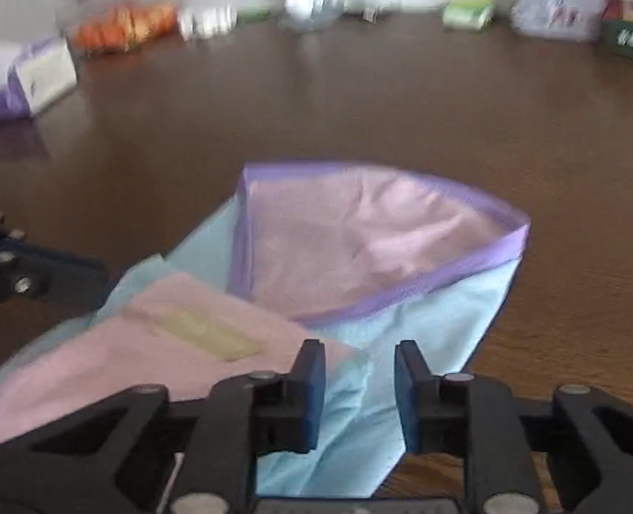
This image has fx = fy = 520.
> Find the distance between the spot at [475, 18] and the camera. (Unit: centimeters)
51.2
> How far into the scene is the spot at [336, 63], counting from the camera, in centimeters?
49.1
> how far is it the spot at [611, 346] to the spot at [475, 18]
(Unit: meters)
0.441
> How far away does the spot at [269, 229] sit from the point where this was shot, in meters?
0.286
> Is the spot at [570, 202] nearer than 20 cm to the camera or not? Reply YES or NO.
NO
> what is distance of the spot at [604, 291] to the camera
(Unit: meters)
0.209
